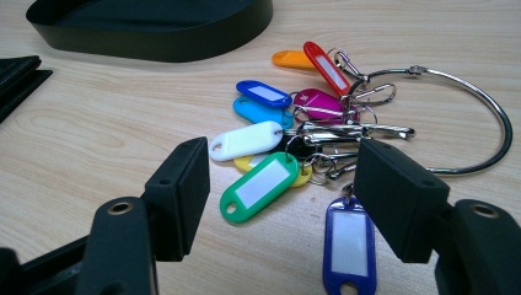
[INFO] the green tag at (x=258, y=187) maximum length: 48 millimeters.
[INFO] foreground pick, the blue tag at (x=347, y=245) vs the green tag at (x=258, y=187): The blue tag.
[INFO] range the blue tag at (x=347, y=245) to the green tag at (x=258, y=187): 50 millimeters.
